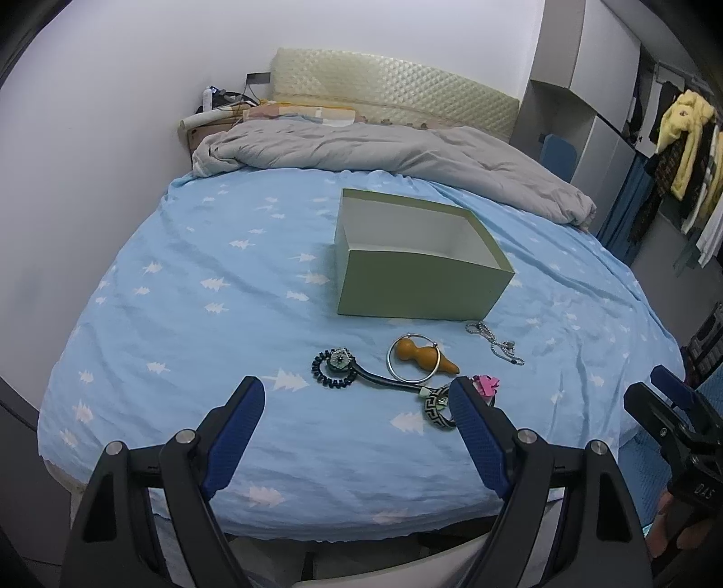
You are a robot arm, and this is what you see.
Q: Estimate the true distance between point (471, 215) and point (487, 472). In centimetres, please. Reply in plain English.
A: The Euclidean distance from point (471, 215) to point (487, 472) measures 47.7 centimetres.
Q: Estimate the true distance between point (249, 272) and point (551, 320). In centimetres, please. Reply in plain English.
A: The Euclidean distance from point (249, 272) to point (551, 320) measures 55.9 centimetres.
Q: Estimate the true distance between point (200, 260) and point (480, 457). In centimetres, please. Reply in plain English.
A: The Euclidean distance from point (200, 260) to point (480, 457) measures 47.7 centimetres.
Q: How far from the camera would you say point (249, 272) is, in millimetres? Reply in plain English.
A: Point (249, 272) appears at a camera distance of 419 millimetres.
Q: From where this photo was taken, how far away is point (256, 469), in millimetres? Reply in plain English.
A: The camera is separated from point (256, 469) by 226 millimetres.
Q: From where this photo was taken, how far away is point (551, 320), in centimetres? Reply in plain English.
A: The distance from the camera to point (551, 320) is 44.9 centimetres.
